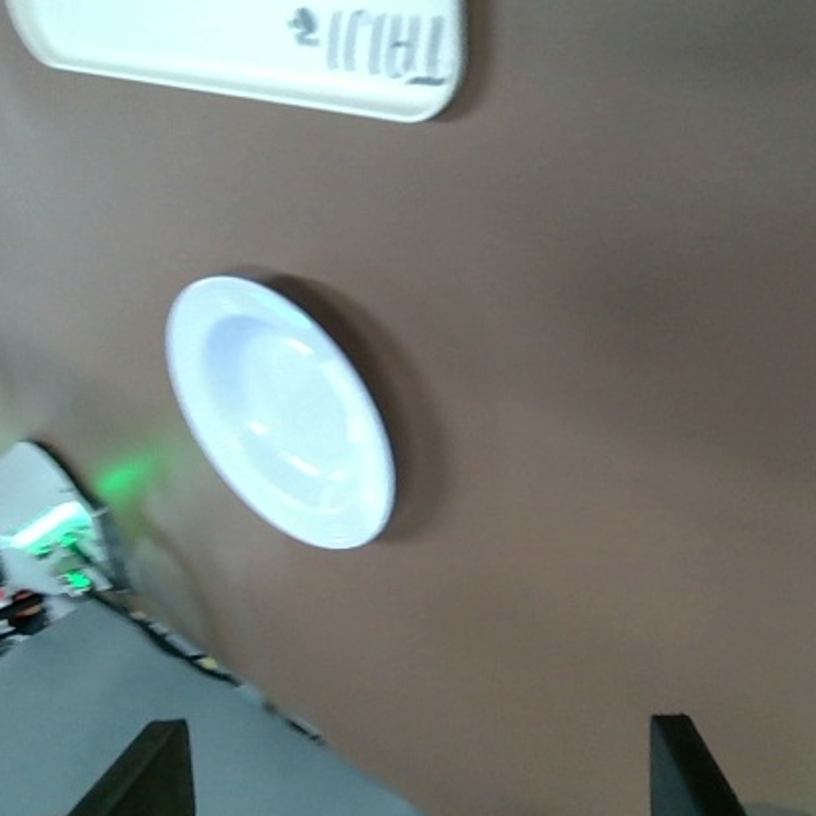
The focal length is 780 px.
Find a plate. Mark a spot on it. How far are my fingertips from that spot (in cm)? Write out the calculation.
Where the fingertips would meet: at (423, 728), depth ≈ 16.4 cm
Plate: at (276, 402), depth ≈ 59.5 cm
Ahead = object depth − fingertip depth = 59.5 − 16.4 = 43.1 cm
Right of the fingertips ≈ -14.1 cm
Down from the fingertips ≈ -9.2 cm
Total distance = √(ahead² + right² + down²) = √(43.1² + (-14.1)² + (-9.2)²) = 46.3 cm
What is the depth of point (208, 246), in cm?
56.7
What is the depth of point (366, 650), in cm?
73.1
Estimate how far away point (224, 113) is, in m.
0.489
